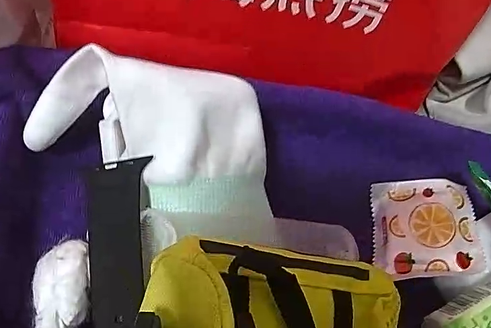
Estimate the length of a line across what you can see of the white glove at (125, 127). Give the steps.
Real size: about 10.2 cm
Opposite edges: (34, 106), (265, 159)
Size in the image = sqrt((265 - 34)^2 + (159 - 106)^2) = 237 px
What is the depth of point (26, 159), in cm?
17.6
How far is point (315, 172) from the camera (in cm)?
22.3
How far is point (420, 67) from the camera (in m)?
0.201
